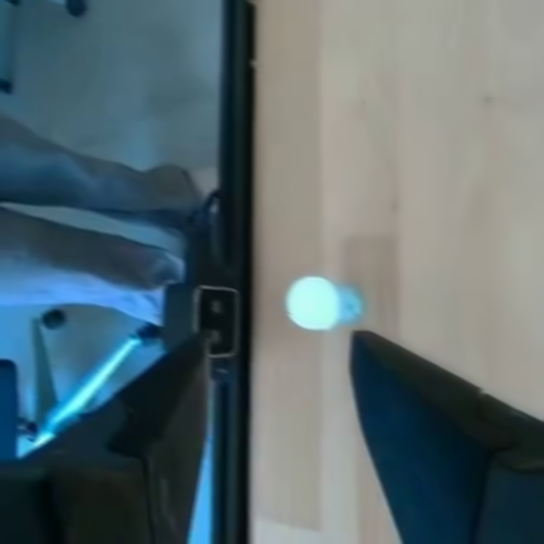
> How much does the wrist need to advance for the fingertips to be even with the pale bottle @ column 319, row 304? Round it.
13 centimetres.
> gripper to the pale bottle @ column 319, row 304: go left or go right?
Right.
